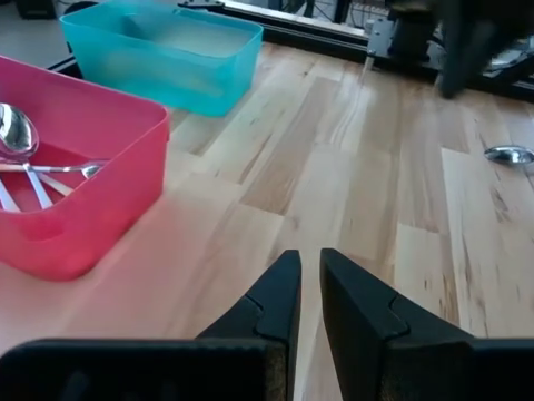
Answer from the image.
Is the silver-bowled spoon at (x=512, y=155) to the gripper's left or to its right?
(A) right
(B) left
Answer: (A) right
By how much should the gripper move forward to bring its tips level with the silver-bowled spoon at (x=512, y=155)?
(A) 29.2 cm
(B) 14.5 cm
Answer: (A) 29.2 cm
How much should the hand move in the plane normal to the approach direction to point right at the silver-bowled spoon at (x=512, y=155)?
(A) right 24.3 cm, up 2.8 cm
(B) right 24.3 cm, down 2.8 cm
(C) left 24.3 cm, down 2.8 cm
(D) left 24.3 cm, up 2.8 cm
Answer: (B) right 24.3 cm, down 2.8 cm
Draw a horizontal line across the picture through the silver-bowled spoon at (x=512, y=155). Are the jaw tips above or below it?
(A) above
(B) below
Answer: (B) below
